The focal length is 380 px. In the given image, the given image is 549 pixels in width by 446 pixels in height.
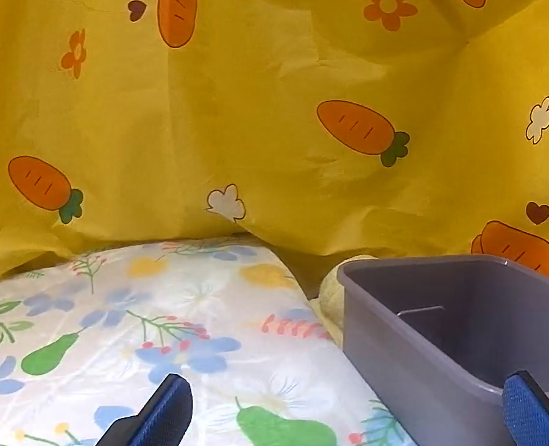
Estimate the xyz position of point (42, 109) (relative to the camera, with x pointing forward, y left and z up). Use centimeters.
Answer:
(54.1, 40.8, 20.6)

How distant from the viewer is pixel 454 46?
0.54 meters

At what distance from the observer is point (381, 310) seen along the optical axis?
24.9 centimetres

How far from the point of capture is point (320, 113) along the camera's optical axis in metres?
0.60

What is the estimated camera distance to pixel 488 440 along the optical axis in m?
0.16

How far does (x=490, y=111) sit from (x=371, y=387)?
47.1 cm

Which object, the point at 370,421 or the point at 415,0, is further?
the point at 415,0

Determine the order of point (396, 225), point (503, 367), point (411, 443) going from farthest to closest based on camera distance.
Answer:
1. point (396, 225)
2. point (503, 367)
3. point (411, 443)

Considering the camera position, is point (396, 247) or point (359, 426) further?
point (396, 247)

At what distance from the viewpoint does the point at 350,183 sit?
2.087 feet

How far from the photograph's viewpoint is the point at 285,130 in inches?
23.84

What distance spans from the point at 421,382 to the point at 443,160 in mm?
491

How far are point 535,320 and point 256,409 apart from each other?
0.31m

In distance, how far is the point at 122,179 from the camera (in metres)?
0.55

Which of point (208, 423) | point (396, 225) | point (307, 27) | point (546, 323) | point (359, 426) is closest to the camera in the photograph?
point (359, 426)

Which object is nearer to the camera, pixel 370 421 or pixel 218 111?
pixel 370 421

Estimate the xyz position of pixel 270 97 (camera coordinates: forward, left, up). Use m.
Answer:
(0.591, 0.012, 0.205)

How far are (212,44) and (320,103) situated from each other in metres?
0.20

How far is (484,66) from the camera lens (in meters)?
0.51

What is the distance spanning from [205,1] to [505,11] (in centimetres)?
45.1

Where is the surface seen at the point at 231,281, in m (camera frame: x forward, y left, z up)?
(0.471, 0.056, -0.073)

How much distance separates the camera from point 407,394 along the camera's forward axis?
0.744 ft

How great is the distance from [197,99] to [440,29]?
0.40 metres
